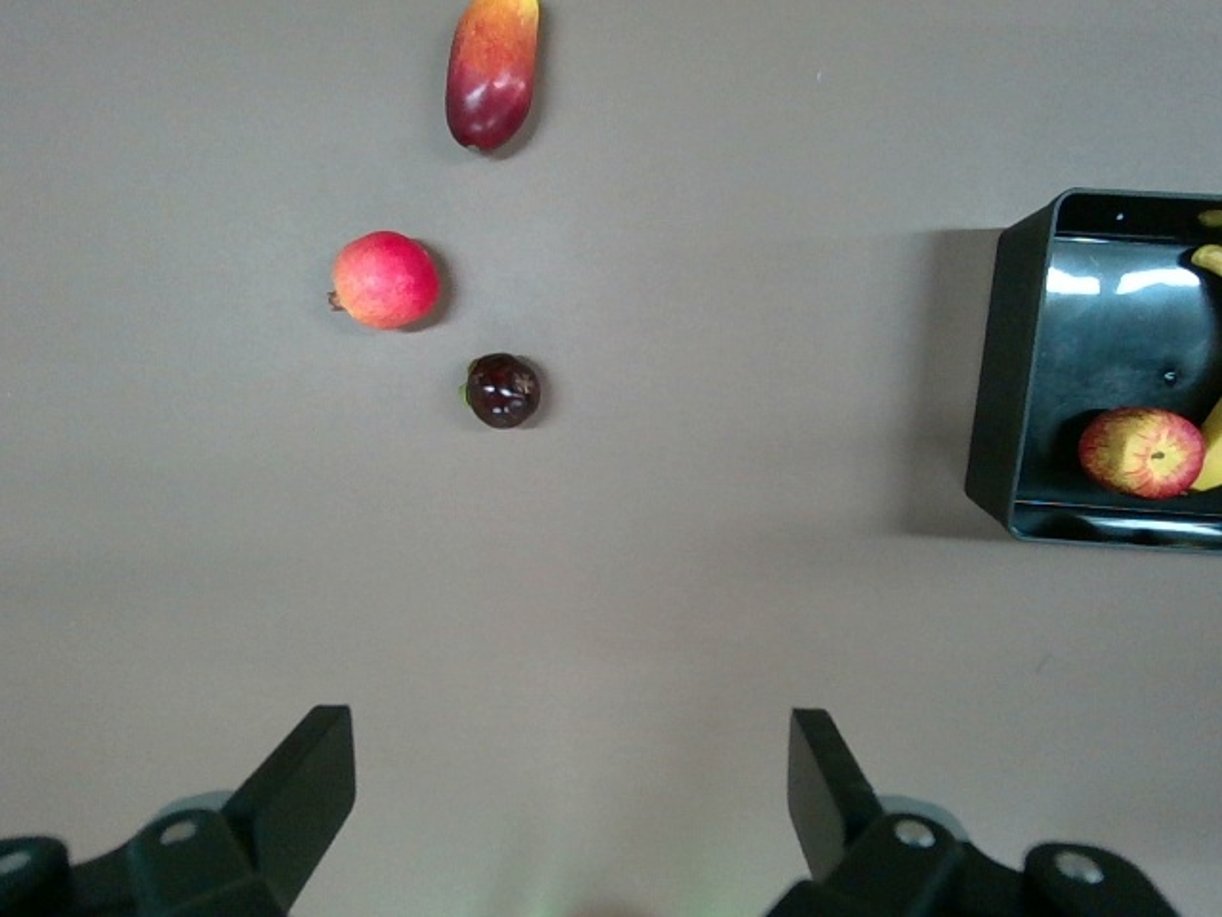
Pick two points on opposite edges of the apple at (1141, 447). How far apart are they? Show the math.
True size: about 6.4 cm
Opposite edges: (1131, 493), (1150, 409)
Size in the image = sqrt((1150 - 1131)^2 + (493 - 409)^2) = 86 px
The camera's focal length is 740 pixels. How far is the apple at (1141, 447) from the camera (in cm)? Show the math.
Depth = focal length * true size / size in the image = 740 * 6.4 / 86 = 55.1 cm
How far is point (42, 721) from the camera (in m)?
0.708
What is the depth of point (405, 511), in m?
0.654
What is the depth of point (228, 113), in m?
0.610
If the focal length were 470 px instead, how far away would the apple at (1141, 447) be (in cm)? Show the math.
Depth = focal length * true size / size in the image = 470 * 6.4 / 86 = 35.0 cm
